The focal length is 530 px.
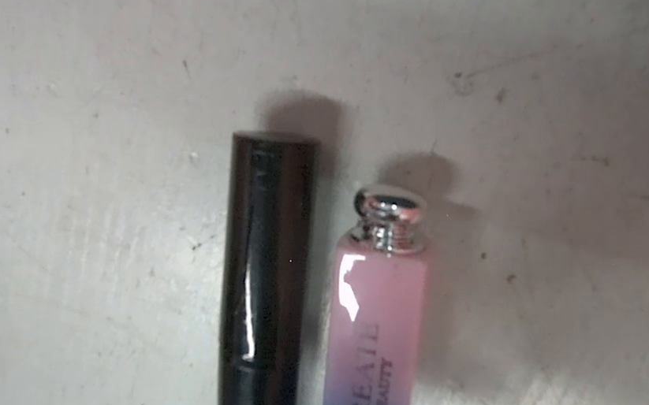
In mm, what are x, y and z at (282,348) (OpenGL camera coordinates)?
(-10, -32, -125)

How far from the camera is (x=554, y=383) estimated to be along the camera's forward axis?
0.408 feet

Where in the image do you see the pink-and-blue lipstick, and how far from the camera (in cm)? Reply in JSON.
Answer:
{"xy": [370, 387], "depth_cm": 11.7}

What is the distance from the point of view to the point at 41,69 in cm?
14.9

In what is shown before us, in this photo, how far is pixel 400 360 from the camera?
115mm

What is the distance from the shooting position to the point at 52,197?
0.155 m

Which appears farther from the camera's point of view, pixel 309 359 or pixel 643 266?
pixel 309 359

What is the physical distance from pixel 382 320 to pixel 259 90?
2.36 inches

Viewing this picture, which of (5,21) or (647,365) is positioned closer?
(647,365)

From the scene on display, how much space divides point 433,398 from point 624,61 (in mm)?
86

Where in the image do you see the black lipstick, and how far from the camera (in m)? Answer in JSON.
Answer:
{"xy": [266, 307], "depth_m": 0.123}

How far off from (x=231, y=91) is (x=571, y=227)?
8.7cm

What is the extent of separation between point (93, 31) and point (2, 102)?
1.40 inches

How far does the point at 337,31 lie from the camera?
0.407 ft

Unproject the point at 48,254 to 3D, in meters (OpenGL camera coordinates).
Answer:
(-0.080, -0.014, -0.158)

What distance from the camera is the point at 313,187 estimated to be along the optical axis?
12.5cm

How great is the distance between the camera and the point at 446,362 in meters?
0.130

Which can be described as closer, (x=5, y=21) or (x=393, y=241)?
(x=393, y=241)

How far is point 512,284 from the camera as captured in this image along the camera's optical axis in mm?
123
